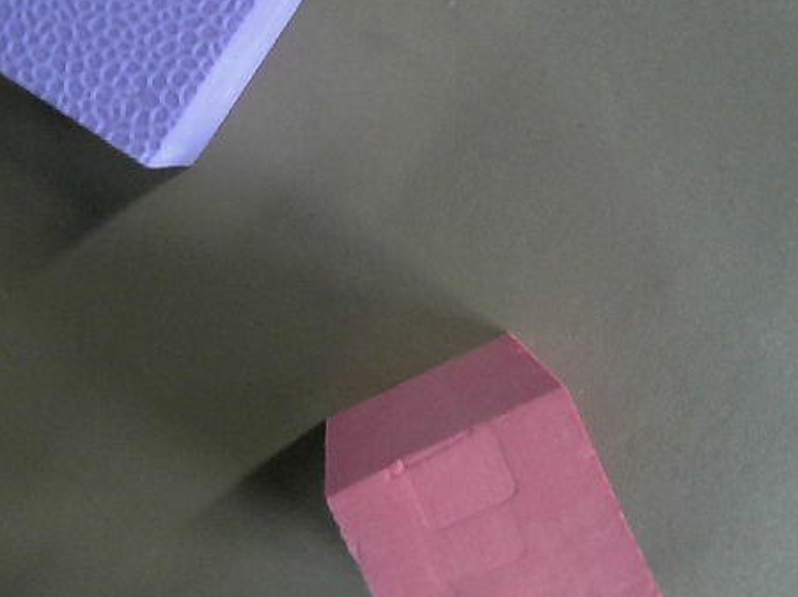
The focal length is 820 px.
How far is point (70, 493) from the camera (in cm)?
24.9
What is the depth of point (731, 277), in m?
0.248
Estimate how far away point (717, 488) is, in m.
0.251
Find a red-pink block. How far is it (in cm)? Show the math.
Position in the image: (470, 498)
Edges: (366, 577), (601, 467)
Size in the image = √((601 − 366)² + (577 − 467)²) = 259 px
True size ≈ 6.0 cm
Distance = focal length × true size ÷ size in the image = 820 × 6.0 ÷ 259 = 19.0 cm
